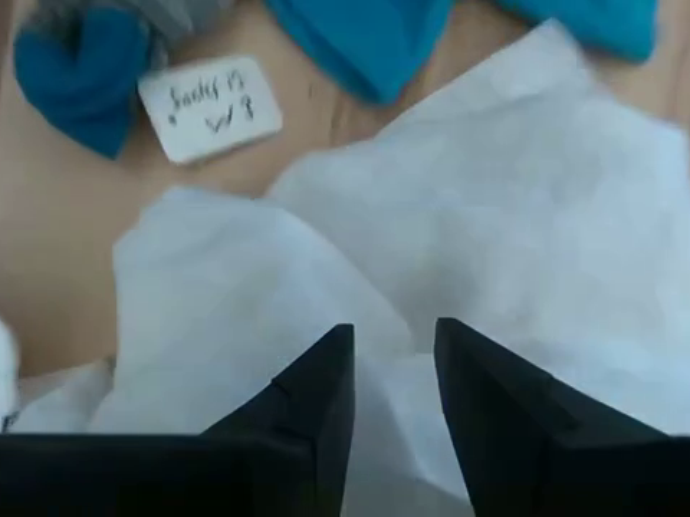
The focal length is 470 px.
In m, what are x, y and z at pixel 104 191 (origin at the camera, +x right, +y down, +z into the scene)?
(-0.102, -0.028, 0.198)

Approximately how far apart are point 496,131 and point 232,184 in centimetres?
11.3

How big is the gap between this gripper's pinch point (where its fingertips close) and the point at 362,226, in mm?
71

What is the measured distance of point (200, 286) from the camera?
0.487 ft

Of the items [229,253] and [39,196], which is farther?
[39,196]

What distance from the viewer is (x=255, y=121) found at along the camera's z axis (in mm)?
203

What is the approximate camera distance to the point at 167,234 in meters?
0.158

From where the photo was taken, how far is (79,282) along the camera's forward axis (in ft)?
0.644

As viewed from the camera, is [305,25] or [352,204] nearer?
[352,204]

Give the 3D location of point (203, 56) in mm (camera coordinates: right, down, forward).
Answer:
(-61, -88, 202)

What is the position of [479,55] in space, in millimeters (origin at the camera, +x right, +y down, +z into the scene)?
(61, -93, 212)

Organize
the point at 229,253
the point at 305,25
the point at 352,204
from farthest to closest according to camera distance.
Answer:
the point at 305,25
the point at 352,204
the point at 229,253

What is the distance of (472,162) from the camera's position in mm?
182

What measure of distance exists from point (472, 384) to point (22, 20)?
0.753ft

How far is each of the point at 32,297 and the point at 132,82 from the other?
9.9 centimetres

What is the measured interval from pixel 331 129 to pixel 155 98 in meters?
0.075

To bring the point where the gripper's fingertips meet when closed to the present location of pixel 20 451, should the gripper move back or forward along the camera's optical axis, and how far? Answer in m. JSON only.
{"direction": "back", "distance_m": 0.075}

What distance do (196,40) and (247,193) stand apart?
0.228 ft

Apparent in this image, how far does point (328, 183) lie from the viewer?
0.180 m

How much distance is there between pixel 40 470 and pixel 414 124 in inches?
7.22

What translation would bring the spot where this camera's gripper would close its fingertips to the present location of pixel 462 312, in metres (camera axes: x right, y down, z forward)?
(0.030, -0.001, 0.053)

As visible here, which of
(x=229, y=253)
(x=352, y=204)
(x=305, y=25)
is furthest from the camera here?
(x=305, y=25)

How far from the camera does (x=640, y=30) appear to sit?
21.1 centimetres

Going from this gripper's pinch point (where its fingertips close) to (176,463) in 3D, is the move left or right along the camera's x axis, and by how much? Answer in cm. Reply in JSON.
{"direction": "left", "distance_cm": 2.4}

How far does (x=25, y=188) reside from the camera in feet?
0.639

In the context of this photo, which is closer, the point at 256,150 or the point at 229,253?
the point at 229,253

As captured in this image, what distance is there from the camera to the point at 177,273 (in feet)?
0.496
